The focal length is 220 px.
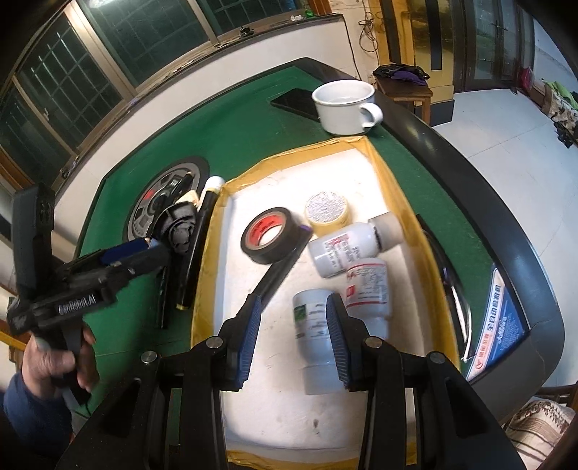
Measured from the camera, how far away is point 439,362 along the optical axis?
60 millimetres

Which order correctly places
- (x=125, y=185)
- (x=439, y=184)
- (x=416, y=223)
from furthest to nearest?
(x=125, y=185) → (x=439, y=184) → (x=416, y=223)

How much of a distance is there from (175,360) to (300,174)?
8.74 inches

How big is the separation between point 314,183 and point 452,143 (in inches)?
58.22

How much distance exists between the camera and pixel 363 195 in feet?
0.681

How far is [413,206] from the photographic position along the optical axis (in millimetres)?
201

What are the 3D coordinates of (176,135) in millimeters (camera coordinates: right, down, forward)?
(-305, -293, 492)

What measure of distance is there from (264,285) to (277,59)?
1351 mm

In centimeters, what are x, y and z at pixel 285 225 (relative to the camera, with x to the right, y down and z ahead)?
(-0.4, -1.7, 20.0)

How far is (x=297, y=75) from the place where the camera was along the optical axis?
1.468ft

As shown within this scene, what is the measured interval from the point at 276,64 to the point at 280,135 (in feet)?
3.630

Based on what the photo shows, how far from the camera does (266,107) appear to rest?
392 mm

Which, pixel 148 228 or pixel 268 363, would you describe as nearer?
pixel 268 363

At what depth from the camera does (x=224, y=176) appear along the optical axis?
0.311 metres

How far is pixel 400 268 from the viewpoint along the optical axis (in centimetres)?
16.6

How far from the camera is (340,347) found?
0.081 m

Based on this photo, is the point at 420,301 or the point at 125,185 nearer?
the point at 420,301

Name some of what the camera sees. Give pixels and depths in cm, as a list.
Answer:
- white mug (344,108): 22.8 cm
- black tape roll (289,240): 20.0 cm
- yellow-lidded jar (327,213): 18.5 cm
- yellow-walled white tray (212,252): 21.9 cm
- black marker (277,274): 19.8 cm
- dark phone (296,102): 35.3 cm
